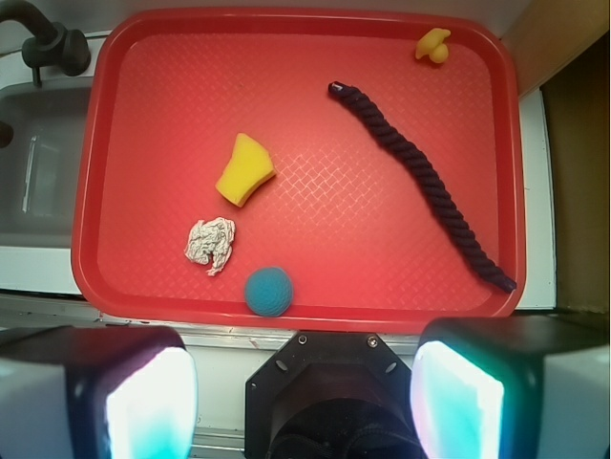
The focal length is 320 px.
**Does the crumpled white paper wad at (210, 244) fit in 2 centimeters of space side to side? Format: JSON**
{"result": false}

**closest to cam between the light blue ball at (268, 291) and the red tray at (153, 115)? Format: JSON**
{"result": "light blue ball"}

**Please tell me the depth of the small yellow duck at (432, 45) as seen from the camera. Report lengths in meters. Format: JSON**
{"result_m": 0.286}

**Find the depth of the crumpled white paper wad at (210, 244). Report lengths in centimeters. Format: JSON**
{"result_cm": 28.3}

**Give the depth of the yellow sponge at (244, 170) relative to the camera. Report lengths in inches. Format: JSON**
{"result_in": 10.7}

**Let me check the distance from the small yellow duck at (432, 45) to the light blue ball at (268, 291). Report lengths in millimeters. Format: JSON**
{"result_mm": 275}

